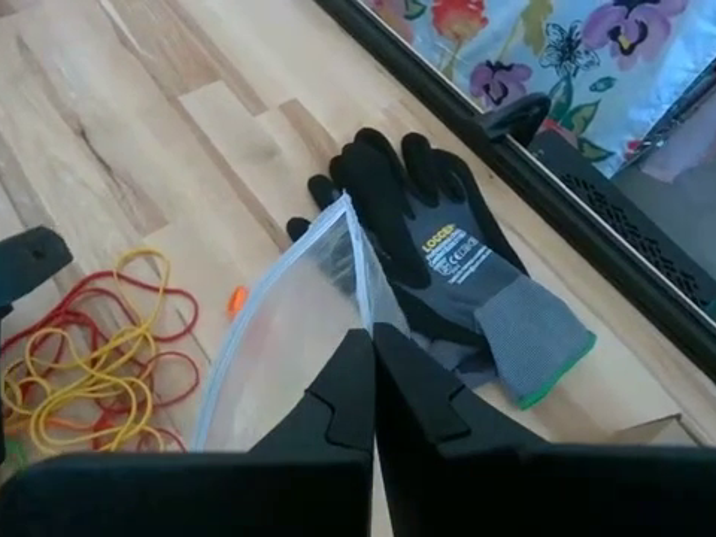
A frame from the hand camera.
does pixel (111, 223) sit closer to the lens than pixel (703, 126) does Yep.
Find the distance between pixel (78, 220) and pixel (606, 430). 386 mm
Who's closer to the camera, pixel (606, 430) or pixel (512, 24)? Pixel (606, 430) is closer.
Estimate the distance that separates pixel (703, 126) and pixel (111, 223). Looks like 1663 mm.
